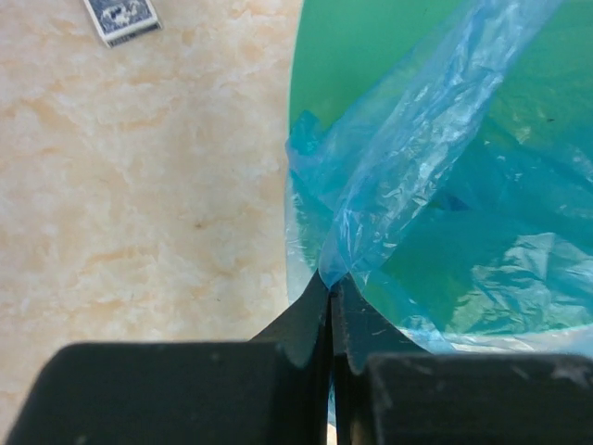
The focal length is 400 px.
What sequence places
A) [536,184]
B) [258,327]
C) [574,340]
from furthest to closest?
[258,327] > [536,184] > [574,340]

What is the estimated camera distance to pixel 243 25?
0.48m

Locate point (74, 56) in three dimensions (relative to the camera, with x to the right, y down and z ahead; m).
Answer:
(-0.246, -0.186, 0.467)

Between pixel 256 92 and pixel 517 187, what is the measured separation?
33.2cm

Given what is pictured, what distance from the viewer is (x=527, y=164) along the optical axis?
0.22 metres

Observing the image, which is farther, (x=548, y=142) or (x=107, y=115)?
(x=107, y=115)

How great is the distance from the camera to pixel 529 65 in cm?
22.4

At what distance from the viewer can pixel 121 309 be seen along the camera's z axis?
1.430 feet

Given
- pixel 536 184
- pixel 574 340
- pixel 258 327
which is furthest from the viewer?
pixel 258 327

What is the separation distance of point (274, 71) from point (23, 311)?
14.60 inches

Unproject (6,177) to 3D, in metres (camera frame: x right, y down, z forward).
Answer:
(-0.305, -0.048, 0.449)

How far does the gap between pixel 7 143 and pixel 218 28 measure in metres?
0.26

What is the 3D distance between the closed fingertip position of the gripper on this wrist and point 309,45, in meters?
0.12

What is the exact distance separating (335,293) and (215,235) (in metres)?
0.35

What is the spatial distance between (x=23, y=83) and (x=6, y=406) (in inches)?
13.25

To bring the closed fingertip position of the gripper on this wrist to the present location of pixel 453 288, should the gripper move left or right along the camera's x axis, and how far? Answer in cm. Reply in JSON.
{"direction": "right", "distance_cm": 6.5}

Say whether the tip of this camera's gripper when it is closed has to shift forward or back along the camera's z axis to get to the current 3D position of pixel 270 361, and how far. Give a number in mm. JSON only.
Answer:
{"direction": "back", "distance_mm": 114}

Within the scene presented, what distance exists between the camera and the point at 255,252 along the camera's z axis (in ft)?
1.47

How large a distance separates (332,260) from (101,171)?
0.39m

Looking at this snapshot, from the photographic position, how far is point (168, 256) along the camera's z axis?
0.44 metres

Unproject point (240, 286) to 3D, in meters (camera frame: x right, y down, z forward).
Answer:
(-0.060, 0.069, 0.442)

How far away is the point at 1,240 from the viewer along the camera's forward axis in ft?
1.45

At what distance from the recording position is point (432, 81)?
0.634ft

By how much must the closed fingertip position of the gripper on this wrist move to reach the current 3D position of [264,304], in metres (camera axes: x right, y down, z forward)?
(-0.047, 0.070, 0.292)

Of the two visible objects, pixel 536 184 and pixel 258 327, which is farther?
pixel 258 327

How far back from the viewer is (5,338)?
0.43 m

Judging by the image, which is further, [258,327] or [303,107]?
[258,327]
